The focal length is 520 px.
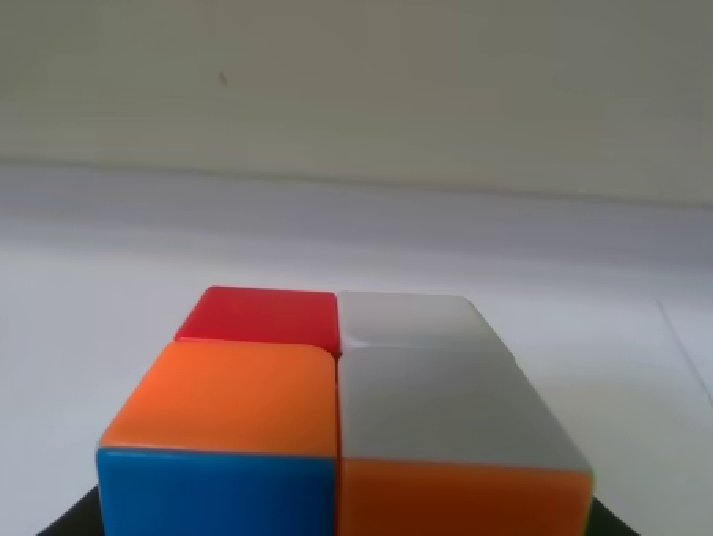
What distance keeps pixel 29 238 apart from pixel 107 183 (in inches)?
1.84

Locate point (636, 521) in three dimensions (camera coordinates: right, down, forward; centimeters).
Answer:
(6.7, 6.1, 13.1)

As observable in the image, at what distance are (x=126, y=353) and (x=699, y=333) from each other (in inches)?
7.45

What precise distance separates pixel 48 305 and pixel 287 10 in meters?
0.137

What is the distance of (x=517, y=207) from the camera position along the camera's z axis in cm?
23.9

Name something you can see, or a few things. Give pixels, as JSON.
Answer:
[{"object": "colour cube", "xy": [339, 413]}]

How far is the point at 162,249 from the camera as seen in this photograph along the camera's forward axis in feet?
0.632

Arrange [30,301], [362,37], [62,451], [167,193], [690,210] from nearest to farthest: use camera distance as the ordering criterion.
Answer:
[62,451]
[30,301]
[362,37]
[167,193]
[690,210]

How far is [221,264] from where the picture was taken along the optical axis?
0.621 ft

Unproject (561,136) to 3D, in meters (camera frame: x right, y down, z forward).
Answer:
(0.083, -0.054, 0.223)

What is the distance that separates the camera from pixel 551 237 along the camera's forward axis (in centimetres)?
22.4

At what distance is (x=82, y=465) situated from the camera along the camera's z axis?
12.3 cm

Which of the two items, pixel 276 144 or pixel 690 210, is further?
pixel 690 210

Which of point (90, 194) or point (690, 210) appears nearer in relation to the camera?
point (90, 194)

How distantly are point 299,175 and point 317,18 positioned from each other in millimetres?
68

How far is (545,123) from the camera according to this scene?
220mm

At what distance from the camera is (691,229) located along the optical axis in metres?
0.237

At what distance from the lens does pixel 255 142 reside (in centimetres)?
22.5
